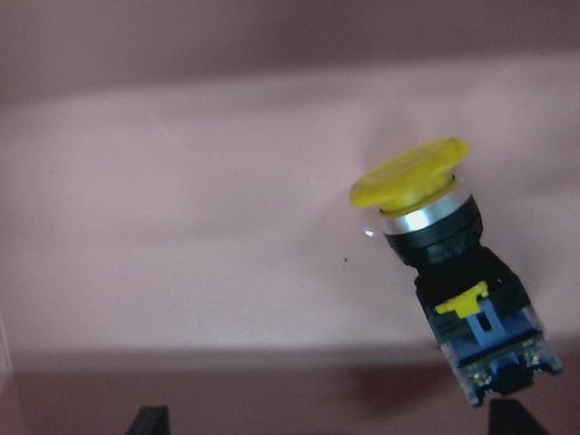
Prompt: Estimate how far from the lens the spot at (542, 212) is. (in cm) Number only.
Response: 18.2

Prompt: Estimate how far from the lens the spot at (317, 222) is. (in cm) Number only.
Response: 18.9

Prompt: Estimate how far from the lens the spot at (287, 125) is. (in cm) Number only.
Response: 18.3

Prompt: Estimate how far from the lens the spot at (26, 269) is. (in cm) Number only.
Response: 20.2

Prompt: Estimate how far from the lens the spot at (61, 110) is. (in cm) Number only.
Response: 18.8

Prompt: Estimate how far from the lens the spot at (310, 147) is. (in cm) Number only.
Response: 18.4

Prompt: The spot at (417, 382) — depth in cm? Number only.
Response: 19.9

